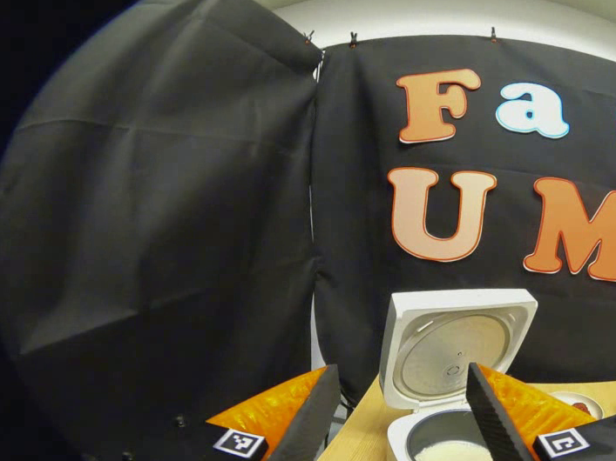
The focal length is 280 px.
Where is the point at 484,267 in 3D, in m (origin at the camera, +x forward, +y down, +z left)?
(0.580, 0.101, -0.431)

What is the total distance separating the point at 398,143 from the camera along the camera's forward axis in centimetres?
71.0

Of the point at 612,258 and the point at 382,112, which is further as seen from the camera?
the point at 382,112

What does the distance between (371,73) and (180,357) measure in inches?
40.90

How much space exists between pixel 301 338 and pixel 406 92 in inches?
38.76

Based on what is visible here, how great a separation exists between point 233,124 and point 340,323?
30.50 inches

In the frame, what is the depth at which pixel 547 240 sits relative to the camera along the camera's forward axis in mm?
485

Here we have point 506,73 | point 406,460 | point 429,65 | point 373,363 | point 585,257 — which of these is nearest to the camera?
point 406,460

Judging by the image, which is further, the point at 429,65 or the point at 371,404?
the point at 429,65

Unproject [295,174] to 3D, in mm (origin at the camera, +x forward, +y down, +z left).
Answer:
(863, -197, 45)

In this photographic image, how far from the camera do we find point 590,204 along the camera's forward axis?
41.6 cm

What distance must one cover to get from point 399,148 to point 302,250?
47.4cm

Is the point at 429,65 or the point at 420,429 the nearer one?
the point at 420,429

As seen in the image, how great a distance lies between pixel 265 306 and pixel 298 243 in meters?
0.252

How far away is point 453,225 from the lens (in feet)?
2.050

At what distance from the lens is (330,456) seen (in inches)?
15.25

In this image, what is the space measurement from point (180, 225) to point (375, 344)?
72.6 cm

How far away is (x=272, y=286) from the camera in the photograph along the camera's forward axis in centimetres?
81.4

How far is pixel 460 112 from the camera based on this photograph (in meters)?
0.605

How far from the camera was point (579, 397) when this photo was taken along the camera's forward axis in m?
0.297

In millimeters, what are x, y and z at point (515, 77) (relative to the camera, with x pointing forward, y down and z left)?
(511, -522, -515)

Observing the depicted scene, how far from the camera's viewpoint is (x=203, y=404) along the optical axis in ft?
1.892

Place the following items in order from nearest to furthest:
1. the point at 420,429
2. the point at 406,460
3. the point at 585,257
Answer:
the point at 406,460, the point at 420,429, the point at 585,257
